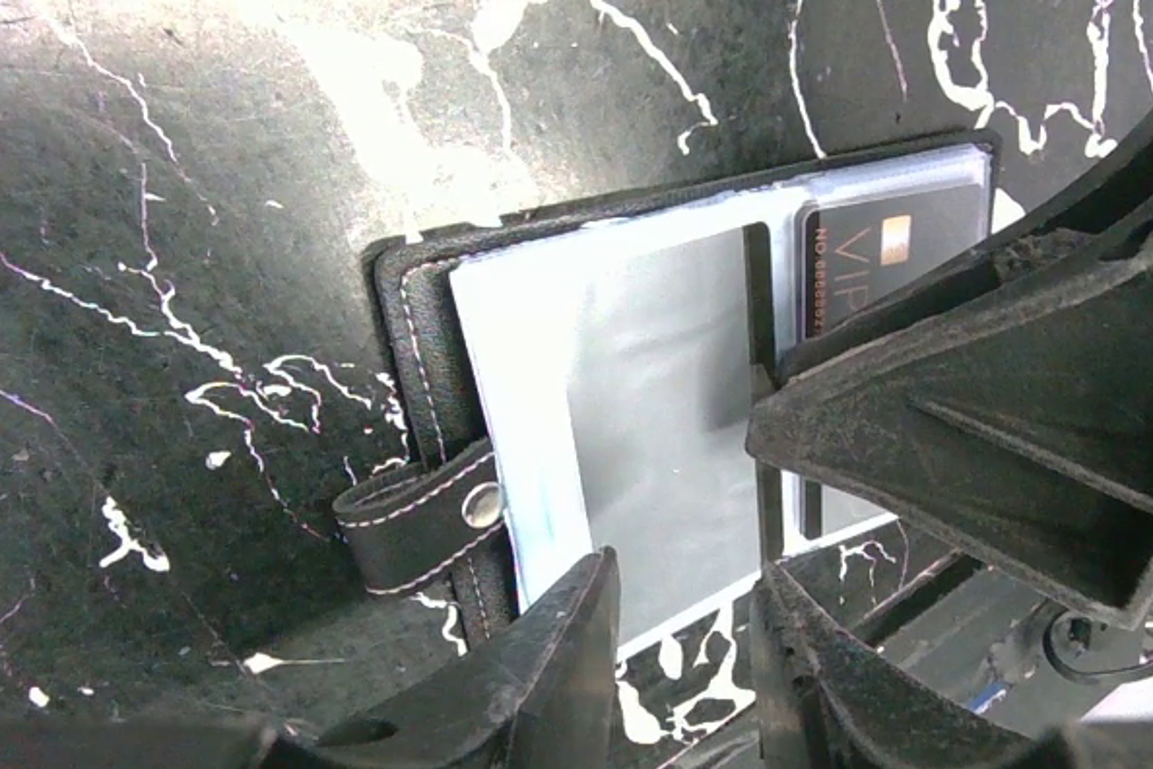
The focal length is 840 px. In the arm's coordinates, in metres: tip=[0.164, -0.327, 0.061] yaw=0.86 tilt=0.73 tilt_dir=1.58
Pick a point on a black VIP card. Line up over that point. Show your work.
Black VIP card: pixel (874, 241)
Going straight down, the gripper lands at: (584, 501)
Gap right in the image ≈ 0.083 m
Gap up in the image ≈ 0.046 m
Image right, in the arm's axes = (cos(yaw), sin(yaw)) = (cos(0.86), sin(0.86)) = (0.652, 0.758)
Image up, in the arm's axes = (-sin(yaw), cos(yaw)) = (-0.758, 0.652)
Move = gap right × image right + gap up × image up = 0.083 × (0.652, 0.758) + 0.046 × (-0.758, 0.652) = (0.019, 0.093) m
Goal = tip + move = (0.164, -0.327) + (0.019, 0.093) = (0.183, -0.234) m
Distance to move = √(0.019² + 0.093²) = 0.095 m
Lined up before the move (within 0.02 m)? 0.095 ≥ 0.02, so no
